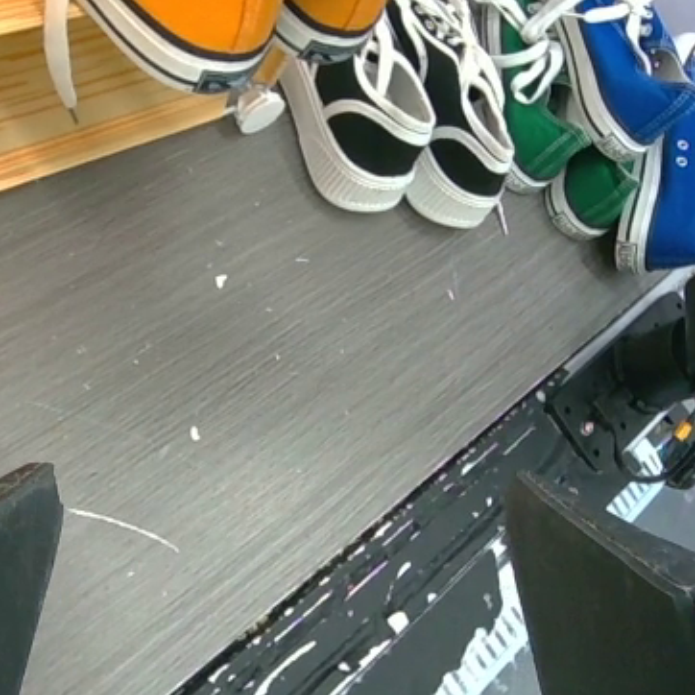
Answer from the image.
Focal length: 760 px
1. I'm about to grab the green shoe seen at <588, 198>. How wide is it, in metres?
0.058 metres
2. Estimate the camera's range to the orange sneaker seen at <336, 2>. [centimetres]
29.3 centimetres
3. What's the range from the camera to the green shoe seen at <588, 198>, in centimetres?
61.6 centimetres
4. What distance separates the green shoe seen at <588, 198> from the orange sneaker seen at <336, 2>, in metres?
0.395 metres
